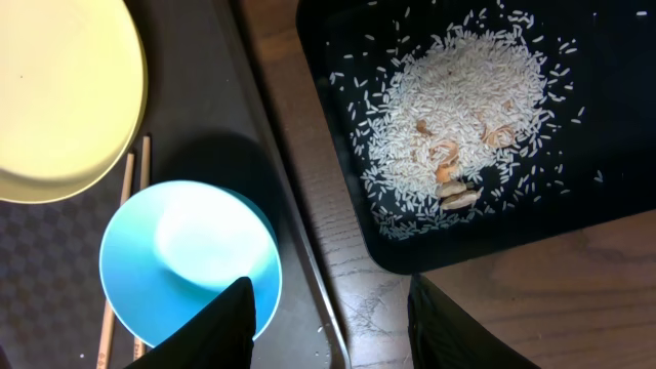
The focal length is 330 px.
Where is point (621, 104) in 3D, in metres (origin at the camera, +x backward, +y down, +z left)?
(-0.222, -0.053, -0.201)

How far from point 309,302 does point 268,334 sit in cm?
4.4

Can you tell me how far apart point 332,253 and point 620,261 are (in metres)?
0.21

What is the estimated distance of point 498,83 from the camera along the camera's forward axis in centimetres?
21.9

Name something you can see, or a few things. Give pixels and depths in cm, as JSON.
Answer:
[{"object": "black tray", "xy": [593, 205], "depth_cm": 23.3}, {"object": "light blue bowl", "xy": [190, 255], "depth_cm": 25.9}]

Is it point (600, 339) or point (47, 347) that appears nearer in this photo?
point (600, 339)

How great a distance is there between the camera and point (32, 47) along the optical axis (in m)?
0.24

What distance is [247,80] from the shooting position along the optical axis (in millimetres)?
236

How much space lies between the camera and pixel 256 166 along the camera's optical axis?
0.25 m

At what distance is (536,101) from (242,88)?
0.20 metres

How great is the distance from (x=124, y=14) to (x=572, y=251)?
35.8cm

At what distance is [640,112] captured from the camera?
8.77 inches

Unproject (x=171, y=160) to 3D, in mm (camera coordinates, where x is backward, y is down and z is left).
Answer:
(-249, -17, 115)

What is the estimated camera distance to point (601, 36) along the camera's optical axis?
0.22m

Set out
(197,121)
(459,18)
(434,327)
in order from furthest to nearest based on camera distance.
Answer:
(197,121), (459,18), (434,327)

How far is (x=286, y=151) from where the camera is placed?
0.807 ft

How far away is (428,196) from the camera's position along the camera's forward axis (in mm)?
240

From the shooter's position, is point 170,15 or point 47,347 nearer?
point 170,15
